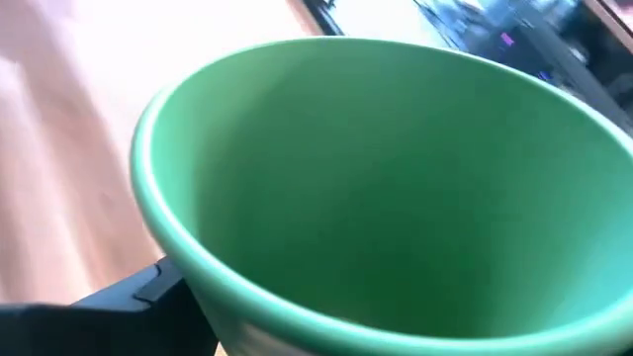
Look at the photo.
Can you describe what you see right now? A green, open container fills most of my view, and it looks empty from here. Part of a dark gripper shows at the lower left, next to the container. Behind it are a light, pinkish-brown surface and some blurry dark objects at the upper right.
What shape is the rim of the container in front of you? Round, with a rolled edge
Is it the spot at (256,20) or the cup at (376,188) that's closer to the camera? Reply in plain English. Looking at the spot at (256,20) and the cup at (376,188), what sits nearer the lens is the cup at (376,188).
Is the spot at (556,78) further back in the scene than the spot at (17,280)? yes
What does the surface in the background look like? It is a light, pinkish-brown surface that is brightly lit and looks like wood.
